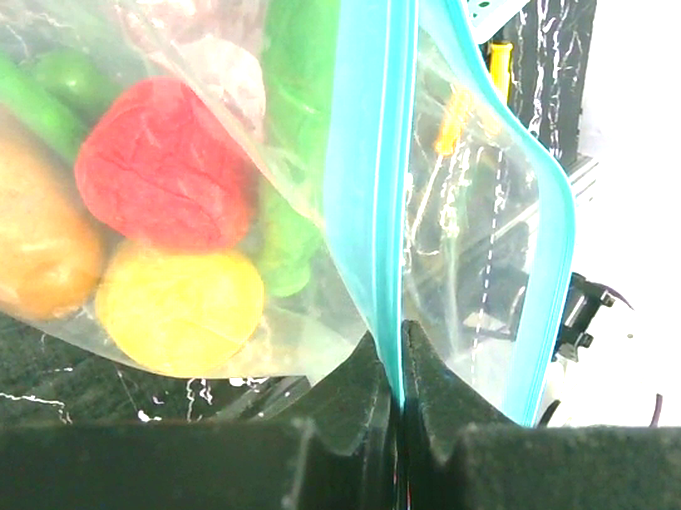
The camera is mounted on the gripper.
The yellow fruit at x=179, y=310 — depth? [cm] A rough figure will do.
23
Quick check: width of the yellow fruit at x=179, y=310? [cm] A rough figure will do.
7
